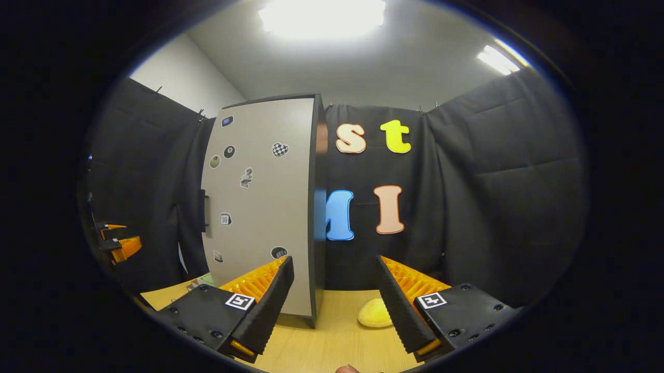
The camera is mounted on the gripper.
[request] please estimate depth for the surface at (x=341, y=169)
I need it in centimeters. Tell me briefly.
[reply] The surface at (x=341, y=169) sits 100.6 cm from the camera.
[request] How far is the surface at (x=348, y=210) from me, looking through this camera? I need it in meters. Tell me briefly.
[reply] The estimated depth of the surface at (x=348, y=210) from the camera is 0.945 m.
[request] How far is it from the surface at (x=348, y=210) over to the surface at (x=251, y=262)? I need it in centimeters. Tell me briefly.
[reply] Between the surface at (x=348, y=210) and the surface at (x=251, y=262), the distance is 65.3 cm.
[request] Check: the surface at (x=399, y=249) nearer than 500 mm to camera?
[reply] No.
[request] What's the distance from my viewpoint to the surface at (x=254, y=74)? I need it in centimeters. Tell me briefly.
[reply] The surface at (x=254, y=74) appears at a camera distance of 164.7 cm.
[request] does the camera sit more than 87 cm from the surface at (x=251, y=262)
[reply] No.
